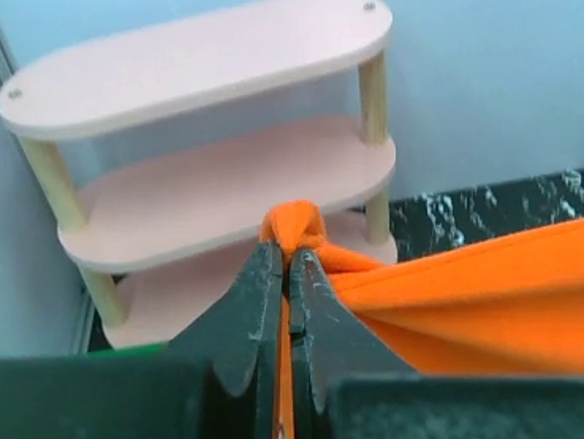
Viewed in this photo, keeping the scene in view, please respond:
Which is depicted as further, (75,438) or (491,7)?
(491,7)

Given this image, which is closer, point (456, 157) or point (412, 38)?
point (412, 38)

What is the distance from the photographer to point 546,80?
834 millimetres

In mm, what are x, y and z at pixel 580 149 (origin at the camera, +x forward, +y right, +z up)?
(923, 437, 106)

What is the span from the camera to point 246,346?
3.34 inches

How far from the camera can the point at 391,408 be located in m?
0.033

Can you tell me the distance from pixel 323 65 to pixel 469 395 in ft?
1.777

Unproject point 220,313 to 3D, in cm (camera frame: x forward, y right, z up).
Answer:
(9.8, -1.1, -1.5)

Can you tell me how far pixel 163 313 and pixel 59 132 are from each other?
330 millimetres

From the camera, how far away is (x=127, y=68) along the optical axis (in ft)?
1.931

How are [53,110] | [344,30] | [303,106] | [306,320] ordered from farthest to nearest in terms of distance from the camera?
[303,106]
[344,30]
[53,110]
[306,320]

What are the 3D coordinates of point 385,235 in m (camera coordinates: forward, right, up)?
(0.831, 0.125, -0.020)

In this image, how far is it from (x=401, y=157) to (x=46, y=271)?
0.510 meters

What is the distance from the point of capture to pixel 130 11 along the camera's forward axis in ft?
2.318

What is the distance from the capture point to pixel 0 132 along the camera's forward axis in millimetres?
726

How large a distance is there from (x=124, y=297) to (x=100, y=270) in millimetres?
184

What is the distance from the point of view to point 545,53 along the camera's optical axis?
0.806 meters

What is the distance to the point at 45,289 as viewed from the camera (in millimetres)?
798

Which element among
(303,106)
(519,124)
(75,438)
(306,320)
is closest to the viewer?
(75,438)

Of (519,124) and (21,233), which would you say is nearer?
(21,233)

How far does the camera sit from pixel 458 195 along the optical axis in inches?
36.81

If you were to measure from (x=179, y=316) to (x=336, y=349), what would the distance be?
72.6 centimetres

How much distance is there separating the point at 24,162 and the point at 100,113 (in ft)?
1.020
